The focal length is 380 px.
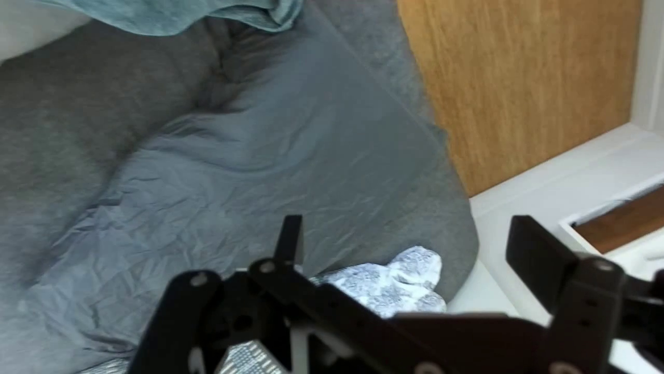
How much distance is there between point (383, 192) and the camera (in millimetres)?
651

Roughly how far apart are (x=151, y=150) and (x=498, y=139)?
1.189 m

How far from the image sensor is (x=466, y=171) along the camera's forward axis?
143.0cm

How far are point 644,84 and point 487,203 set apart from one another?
65.5 centimetres

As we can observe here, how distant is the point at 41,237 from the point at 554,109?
1512 mm

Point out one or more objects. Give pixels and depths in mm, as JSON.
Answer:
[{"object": "dark grey bedding", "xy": [291, 146], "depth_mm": 551}]

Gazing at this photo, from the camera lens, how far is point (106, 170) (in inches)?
25.52

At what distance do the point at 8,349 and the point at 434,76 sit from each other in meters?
1.278

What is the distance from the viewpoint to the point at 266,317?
0.114 m

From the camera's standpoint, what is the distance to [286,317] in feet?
0.318

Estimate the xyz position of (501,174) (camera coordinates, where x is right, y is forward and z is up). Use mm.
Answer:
(646, 1473, 58)

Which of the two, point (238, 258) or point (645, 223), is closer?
point (238, 258)

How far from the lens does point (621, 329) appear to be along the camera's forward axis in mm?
115

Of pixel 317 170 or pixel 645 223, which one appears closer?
pixel 317 170

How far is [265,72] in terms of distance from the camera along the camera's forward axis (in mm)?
499

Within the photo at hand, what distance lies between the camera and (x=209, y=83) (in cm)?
57.2

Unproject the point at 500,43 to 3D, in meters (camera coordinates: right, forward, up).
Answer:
(0.512, 1.176, 0.448)

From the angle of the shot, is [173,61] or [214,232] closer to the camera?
[173,61]
